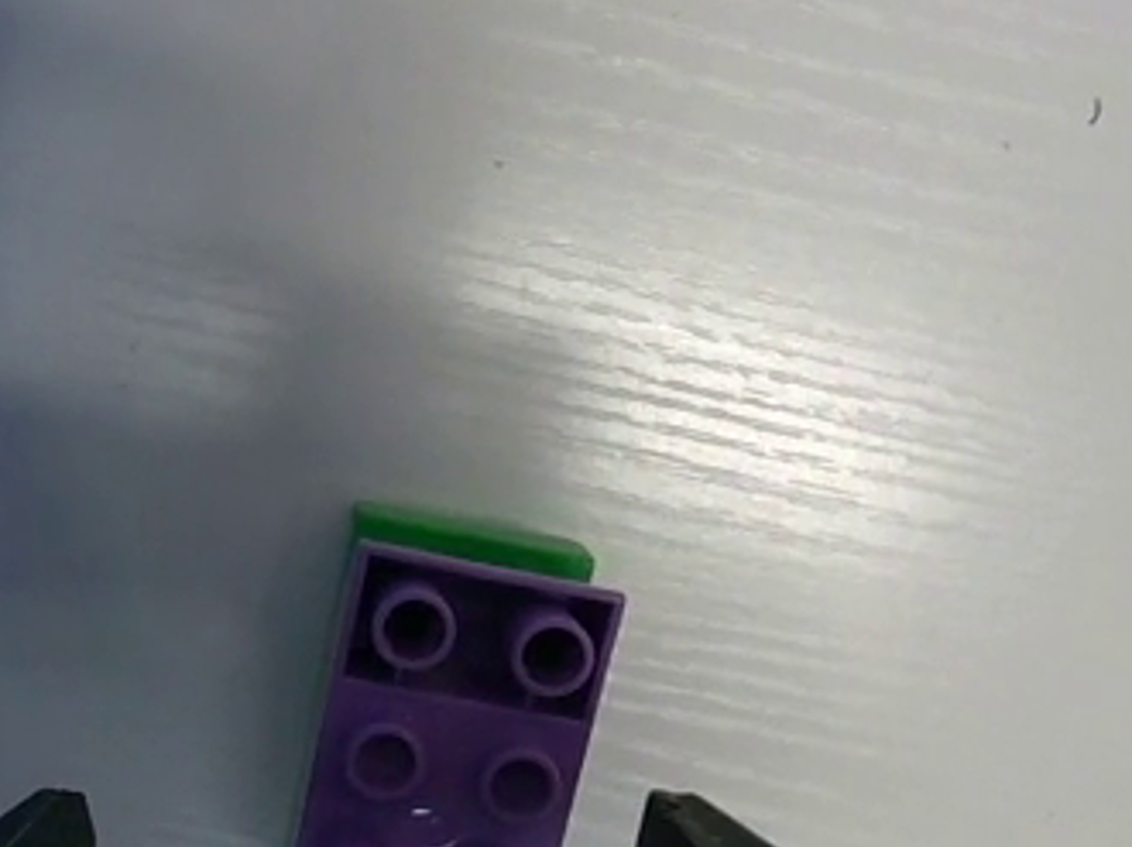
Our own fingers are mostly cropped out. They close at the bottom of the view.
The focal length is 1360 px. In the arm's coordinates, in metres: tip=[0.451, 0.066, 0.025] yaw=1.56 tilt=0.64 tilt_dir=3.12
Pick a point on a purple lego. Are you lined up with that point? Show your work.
Purple lego: pixel (471, 663)
Going straight down, the gripper lands at: (359, 793)
Gap right in the image ≈ 0.013 m
Gap up in the image ≈ 0.015 m
Image right, in the arm's axes = (cos(yaw), sin(yaw)) = (cos(1.56), sin(1.56)) = (0.011, 1.000)
Image up, in the arm's axes = (-sin(yaw), cos(yaw)) = (-1.000, 0.011)
Move = gap right * image right + gap up * image up = 0.013 * (0.011, 1.000) + 0.015 * (-1.000, 0.011) = (-0.015, 0.013) m
New position = tip + move = (0.451, 0.066) + (-0.015, 0.013) = (0.436, 0.079) m
Distance to move = sqrt((-0.015)^2 + 0.013^2) = 0.01985 m
Lined up (within 0.02 m)? 0.01985 < 0.02, so yes
